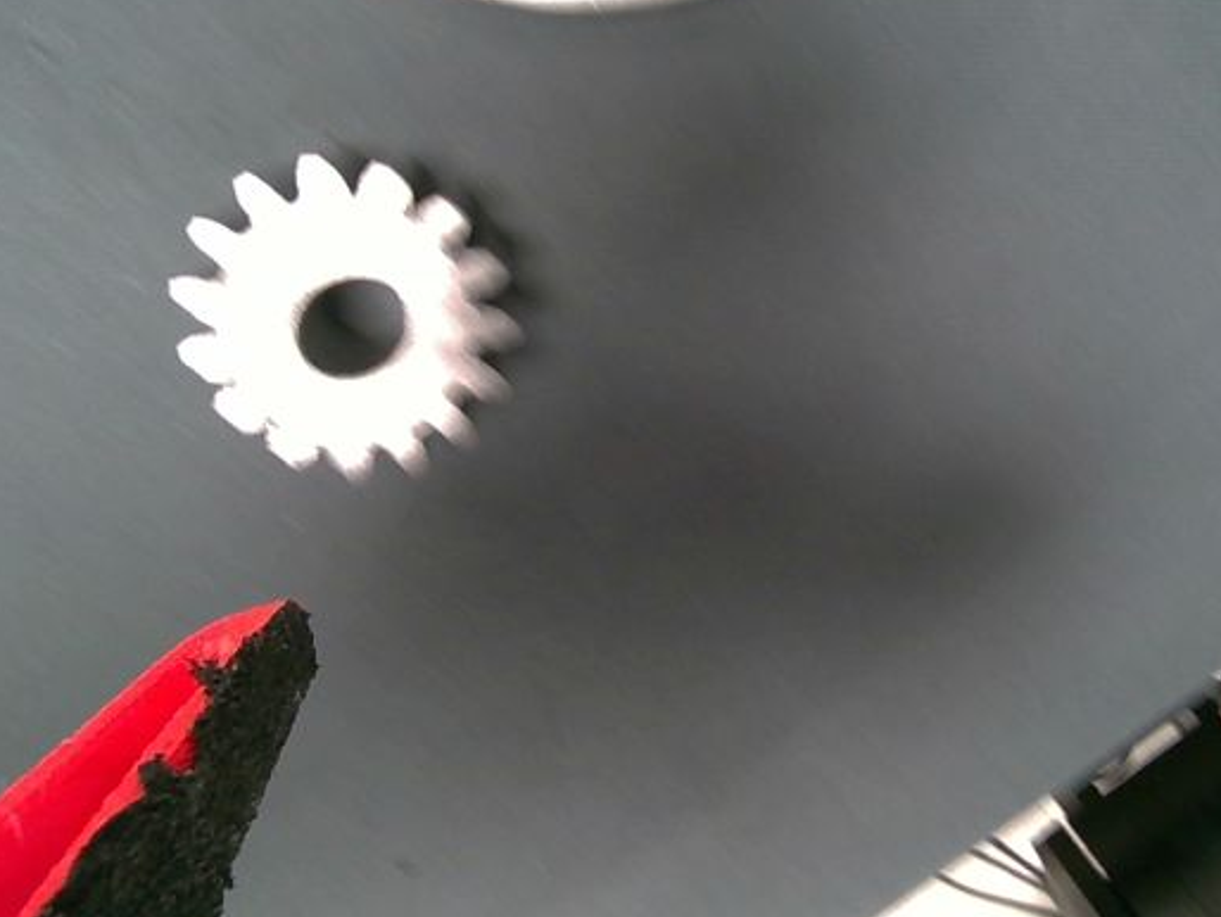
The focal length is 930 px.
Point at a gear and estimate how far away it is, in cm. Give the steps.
Location: (307, 245)
Edge pixels: (198, 216), (468, 401)
Span in pixels = √((468 − 198)² + (401 − 216)²) = 327 px
Physical span ≈ 4.6 cm
Depth = focal length × physical span ÷ span in pixels = 930 × 4.6 ÷ 327 = 13.1 cm
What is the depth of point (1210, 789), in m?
0.454
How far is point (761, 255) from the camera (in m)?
0.148
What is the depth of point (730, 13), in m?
0.135
